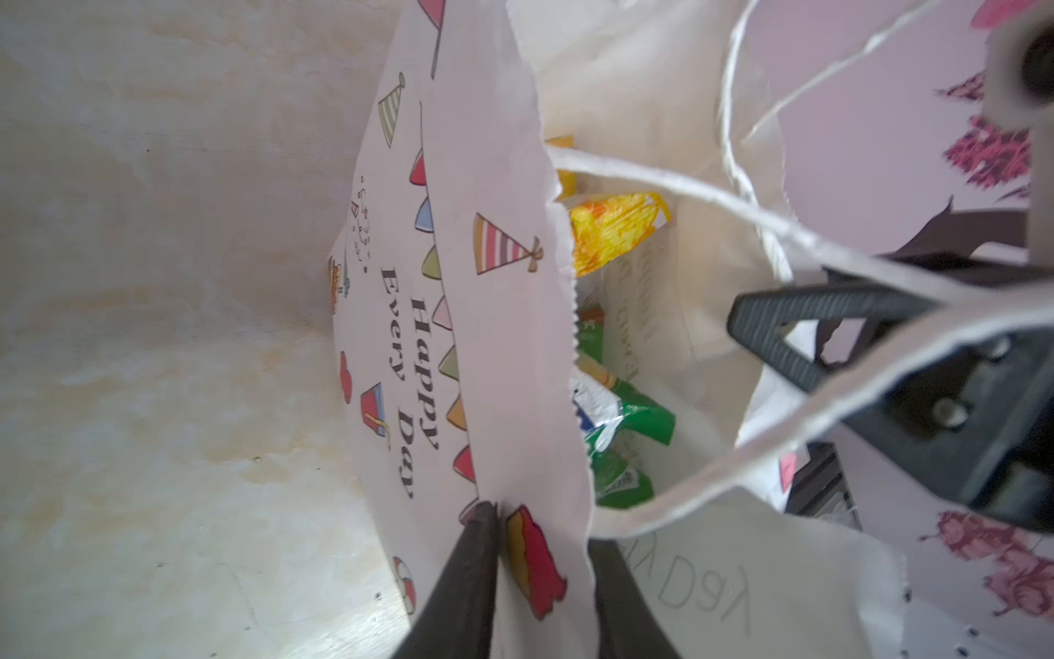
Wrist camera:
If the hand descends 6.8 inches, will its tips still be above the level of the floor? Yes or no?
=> yes
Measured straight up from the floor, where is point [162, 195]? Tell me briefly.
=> Its height is 0 inches.
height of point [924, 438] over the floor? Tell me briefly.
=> It's 11 inches up.
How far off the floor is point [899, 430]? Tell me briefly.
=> Its height is 11 inches.
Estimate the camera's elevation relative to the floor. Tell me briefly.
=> The camera is at 13 inches.
